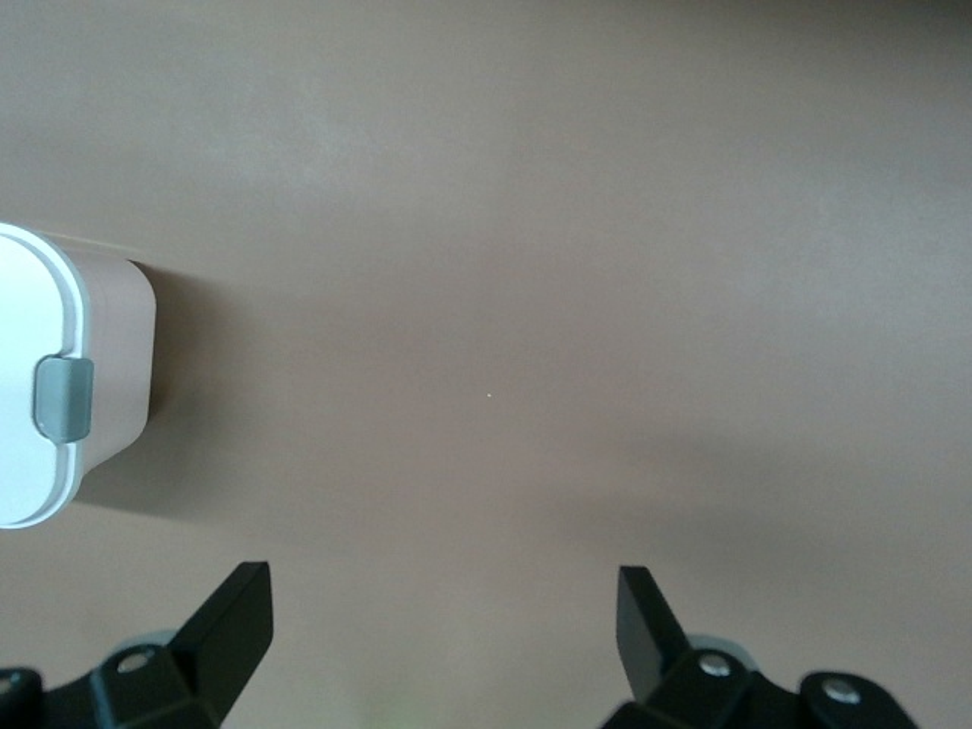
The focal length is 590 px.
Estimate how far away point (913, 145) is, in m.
0.526
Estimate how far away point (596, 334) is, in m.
0.568
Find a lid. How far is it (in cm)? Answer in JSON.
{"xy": [46, 371], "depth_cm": 43.1}
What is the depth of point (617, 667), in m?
0.631
